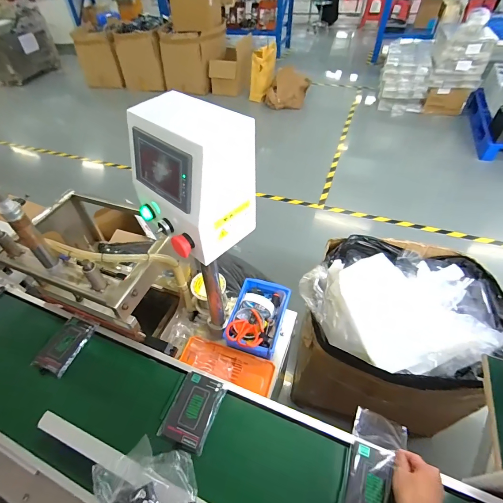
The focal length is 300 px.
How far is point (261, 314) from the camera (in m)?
0.798
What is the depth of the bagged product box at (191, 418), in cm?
63.8
